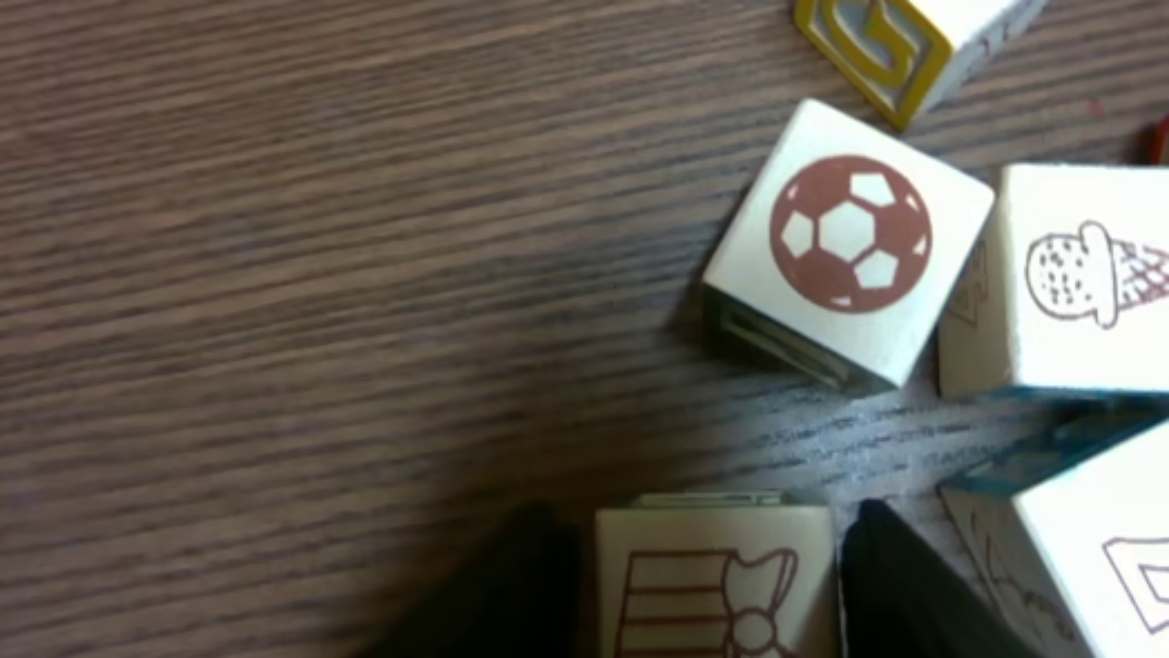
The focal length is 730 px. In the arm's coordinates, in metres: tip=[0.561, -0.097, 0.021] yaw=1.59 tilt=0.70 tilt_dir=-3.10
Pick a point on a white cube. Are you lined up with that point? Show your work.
White cube: pixel (846, 246)
Where the gripper would land, going straight down: (679, 540)
Offset right in the image ~ 0.022 m
Offset up in the image ~ 0.038 m
Image right, in the arm's axes = (cos(yaw), sin(yaw)) = (cos(1.59), sin(1.59)) = (-0.019, 1.000)
Image up, in the arm's axes = (-sin(yaw), cos(yaw)) = (-1.000, -0.019)
Move = offset right * image right + offset up * image up = 0.022 * (-0.019, 1.000) + 0.038 * (-1.000, -0.019) = (-0.038, 0.021) m
Goal = tip + move = (0.561, -0.097) + (-0.038, 0.021) = (0.523, -0.076) m
Distance to move = sqrt((-0.038)**2 + 0.021**2) = 0.043 m
Lined up (within 0.02 m)? 0.043 >= 0.02, so no
